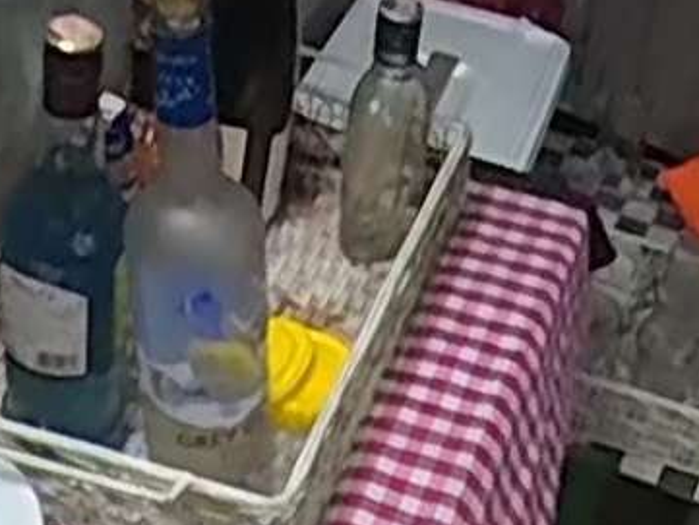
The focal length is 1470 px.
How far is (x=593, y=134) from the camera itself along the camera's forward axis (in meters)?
1.860

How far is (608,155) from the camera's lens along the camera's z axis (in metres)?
1.775

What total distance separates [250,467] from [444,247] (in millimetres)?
291

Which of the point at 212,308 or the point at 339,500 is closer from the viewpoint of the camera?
the point at 212,308

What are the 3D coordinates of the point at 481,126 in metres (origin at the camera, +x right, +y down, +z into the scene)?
(0.147, -0.151, 1.653)

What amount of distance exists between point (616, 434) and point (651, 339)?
4.03 inches

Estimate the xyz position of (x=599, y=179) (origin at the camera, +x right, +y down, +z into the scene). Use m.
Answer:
(0.303, -0.101, 1.791)

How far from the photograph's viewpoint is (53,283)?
32.54 inches

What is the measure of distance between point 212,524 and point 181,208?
0.655ft

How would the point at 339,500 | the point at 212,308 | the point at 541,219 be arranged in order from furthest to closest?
the point at 541,219
the point at 339,500
the point at 212,308

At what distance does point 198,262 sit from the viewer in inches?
29.87

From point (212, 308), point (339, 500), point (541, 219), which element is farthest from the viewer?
point (541, 219)

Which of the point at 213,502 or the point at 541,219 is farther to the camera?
the point at 541,219

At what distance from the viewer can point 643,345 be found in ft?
4.776

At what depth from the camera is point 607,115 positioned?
180.4cm

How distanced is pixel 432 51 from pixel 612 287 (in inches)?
13.30

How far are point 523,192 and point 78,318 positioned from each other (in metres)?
0.441

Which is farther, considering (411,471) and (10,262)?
(411,471)

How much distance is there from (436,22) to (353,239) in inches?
24.32

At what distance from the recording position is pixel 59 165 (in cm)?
79.6

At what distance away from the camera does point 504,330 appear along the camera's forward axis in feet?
3.412

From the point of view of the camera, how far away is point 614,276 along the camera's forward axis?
1.513m

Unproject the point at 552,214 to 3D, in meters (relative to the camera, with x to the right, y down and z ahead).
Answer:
(0.155, -0.037, 1.129)
